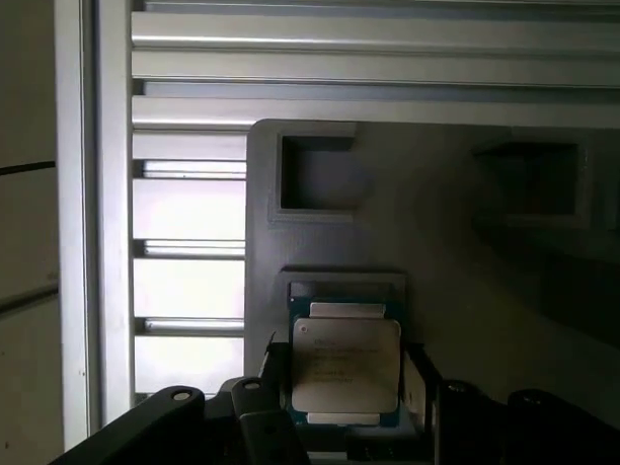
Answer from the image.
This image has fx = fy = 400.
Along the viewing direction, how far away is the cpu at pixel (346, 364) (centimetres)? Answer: About 15.5 cm from the camera.
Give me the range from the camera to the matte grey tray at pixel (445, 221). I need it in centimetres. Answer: It's roughly 19.2 cm from the lens.
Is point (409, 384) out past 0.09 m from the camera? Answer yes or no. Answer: yes
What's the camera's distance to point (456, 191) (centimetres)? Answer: It's about 19.2 cm away.
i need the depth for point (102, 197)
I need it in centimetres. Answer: About 20.0 cm from the camera.
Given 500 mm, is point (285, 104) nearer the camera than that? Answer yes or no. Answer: yes
